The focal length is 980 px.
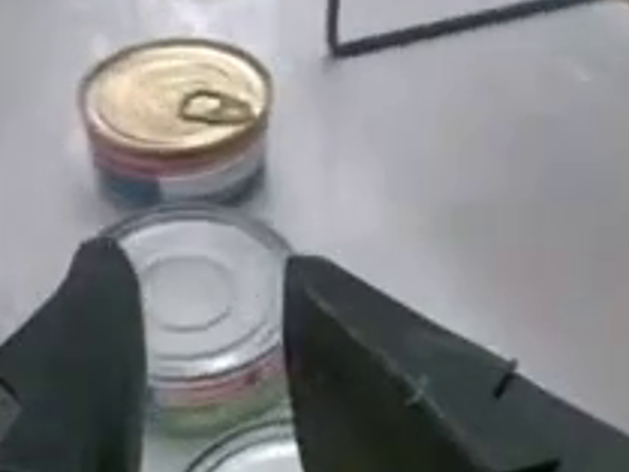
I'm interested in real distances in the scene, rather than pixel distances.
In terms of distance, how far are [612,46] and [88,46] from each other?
0.283m

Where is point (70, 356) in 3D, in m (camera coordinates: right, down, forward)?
(-0.019, 0.010, 0.077)

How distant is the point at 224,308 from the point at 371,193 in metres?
0.123

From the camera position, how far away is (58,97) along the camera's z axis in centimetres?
50.3

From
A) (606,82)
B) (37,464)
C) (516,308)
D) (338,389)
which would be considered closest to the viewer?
(37,464)

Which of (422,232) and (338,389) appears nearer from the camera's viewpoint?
(338,389)

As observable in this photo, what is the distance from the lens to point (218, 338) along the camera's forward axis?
13.49 inches

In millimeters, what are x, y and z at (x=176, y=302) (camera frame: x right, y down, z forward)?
(-50, 24, 353)

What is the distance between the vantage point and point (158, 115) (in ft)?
1.369

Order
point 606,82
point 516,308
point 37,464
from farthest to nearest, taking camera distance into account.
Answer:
1. point 606,82
2. point 516,308
3. point 37,464

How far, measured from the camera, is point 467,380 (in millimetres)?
78

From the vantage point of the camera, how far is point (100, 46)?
54.2cm

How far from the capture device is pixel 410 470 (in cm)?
7.6

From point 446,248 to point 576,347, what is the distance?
0.216ft

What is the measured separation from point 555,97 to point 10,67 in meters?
0.288

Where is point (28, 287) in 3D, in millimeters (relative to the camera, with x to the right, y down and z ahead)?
(-120, 22, 402)

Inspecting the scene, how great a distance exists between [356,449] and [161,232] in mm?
298

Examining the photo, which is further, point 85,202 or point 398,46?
point 398,46

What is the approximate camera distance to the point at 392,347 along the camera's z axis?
8.4 cm

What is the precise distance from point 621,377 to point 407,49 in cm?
22.8

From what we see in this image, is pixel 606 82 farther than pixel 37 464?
Yes

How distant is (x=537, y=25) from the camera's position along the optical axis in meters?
0.561

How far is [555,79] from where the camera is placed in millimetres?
520
